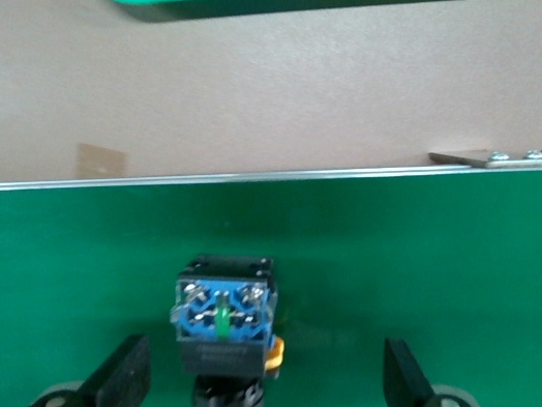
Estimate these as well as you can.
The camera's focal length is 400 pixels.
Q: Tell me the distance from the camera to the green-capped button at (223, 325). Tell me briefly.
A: Its depth is about 0.140m.
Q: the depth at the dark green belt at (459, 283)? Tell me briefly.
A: The camera is 0.161m from the dark green belt at (459, 283).
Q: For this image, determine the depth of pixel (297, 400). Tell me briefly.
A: 0.178m.
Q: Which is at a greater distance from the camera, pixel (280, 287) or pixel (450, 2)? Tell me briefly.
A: Farther: pixel (450, 2)
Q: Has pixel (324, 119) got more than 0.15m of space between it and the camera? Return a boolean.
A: true
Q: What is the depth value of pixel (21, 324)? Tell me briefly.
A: 0.182m, roughly.
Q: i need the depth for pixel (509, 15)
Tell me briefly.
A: About 0.202m.
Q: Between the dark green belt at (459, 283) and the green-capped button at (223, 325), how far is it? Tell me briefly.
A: That's roughly 0.097m.
